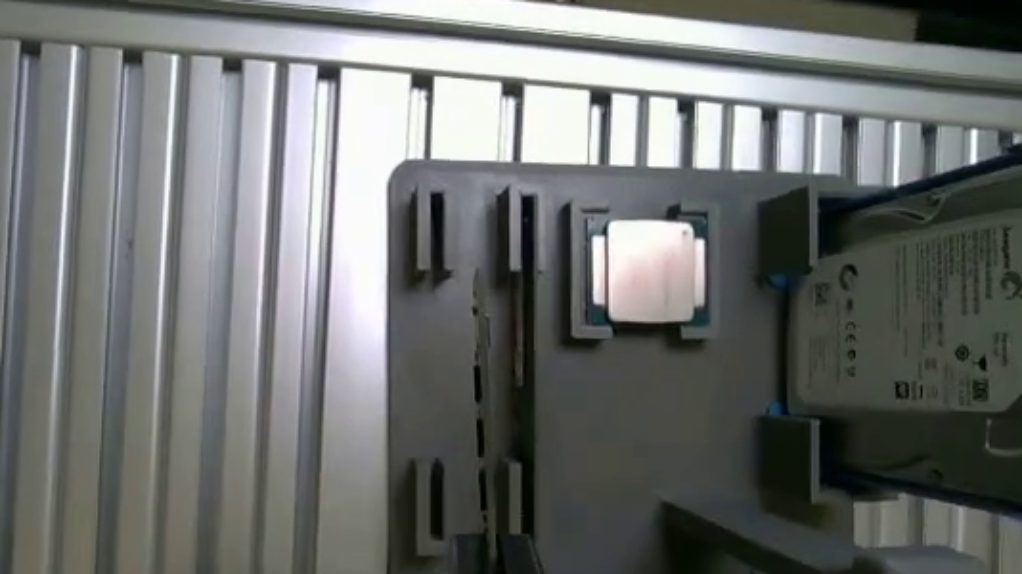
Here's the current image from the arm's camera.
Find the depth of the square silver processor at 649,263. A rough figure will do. The square silver processor at 649,263 sits about 0.31 m away.
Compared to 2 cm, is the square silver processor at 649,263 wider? Yes
